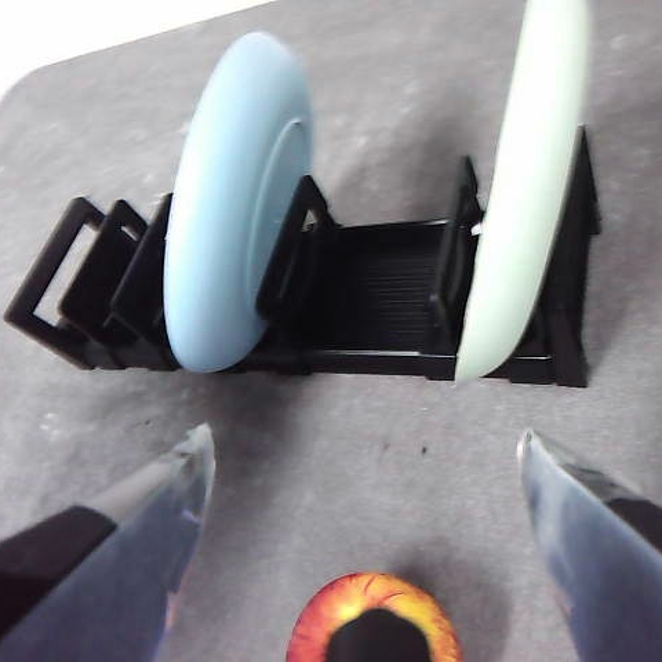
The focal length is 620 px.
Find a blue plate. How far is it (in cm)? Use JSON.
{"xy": [244, 159], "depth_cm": 29.3}
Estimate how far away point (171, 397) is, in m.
0.46
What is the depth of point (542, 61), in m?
0.21
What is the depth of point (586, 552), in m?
0.10
